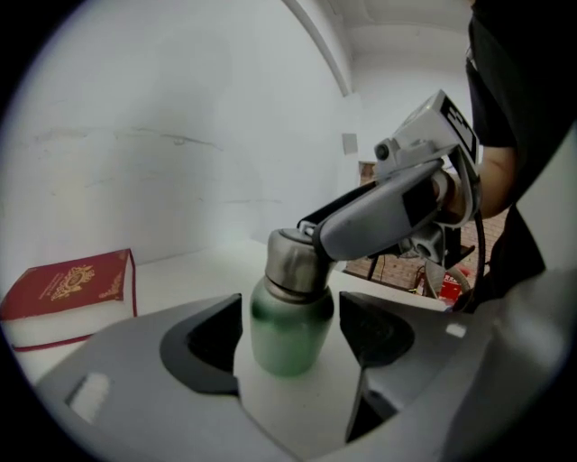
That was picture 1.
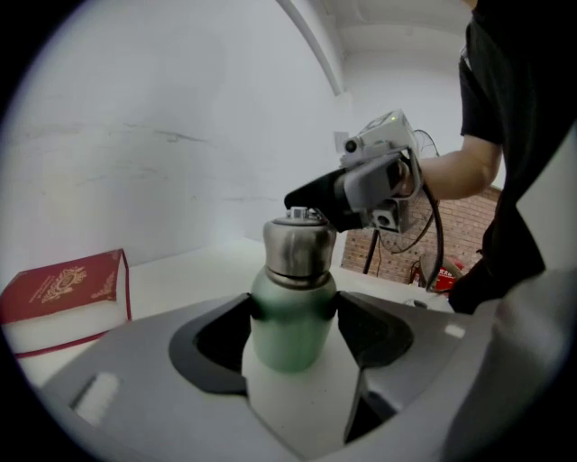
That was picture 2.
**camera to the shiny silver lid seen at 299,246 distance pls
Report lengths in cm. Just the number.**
9.1

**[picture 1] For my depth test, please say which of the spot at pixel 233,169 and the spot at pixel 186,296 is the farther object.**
spot at pixel 233,169

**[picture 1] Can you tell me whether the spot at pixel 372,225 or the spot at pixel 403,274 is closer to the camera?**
spot at pixel 372,225

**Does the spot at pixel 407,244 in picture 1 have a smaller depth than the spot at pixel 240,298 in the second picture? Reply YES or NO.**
NO

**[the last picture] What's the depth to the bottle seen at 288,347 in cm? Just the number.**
9.8

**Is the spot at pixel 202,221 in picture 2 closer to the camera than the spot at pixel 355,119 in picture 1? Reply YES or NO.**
YES

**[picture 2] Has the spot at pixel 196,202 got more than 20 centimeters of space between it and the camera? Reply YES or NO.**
YES

